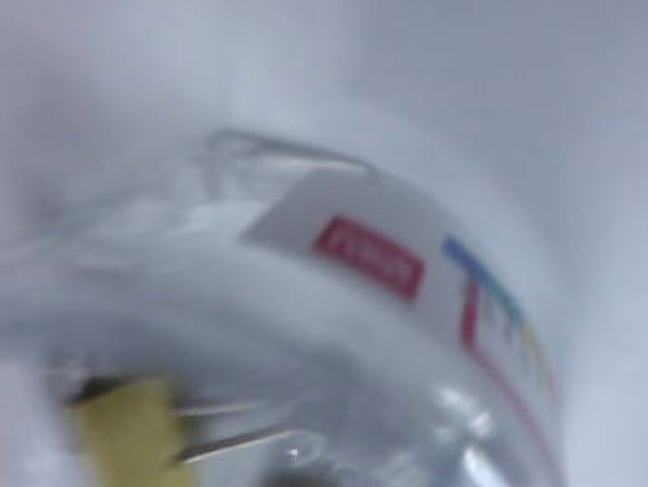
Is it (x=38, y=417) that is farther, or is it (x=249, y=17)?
(x=38, y=417)

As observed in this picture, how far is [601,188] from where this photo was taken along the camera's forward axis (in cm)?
11.3

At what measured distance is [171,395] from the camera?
134 millimetres

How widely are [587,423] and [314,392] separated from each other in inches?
1.89

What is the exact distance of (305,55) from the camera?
118 millimetres

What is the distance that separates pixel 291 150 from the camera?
12.3 centimetres

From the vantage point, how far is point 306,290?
0.122m

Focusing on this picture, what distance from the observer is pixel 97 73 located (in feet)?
0.418

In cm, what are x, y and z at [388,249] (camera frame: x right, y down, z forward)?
(1.0, 0.1, 11.9)

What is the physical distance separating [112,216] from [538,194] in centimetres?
7.3

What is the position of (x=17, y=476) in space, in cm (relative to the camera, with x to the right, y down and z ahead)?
(-6.2, 4.7, 15.8)

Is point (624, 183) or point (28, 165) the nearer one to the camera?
point (624, 183)

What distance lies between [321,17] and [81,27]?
0.130 feet

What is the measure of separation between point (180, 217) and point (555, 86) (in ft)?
0.216

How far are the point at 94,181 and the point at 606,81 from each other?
8.6 centimetres

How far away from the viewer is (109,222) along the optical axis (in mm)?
136

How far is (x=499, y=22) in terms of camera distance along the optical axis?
0.109m

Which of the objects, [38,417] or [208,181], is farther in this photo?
[38,417]

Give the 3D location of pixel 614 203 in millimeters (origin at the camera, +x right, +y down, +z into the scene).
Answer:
(45, -6, 113)

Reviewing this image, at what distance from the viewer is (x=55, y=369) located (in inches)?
5.59

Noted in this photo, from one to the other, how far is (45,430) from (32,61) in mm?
70
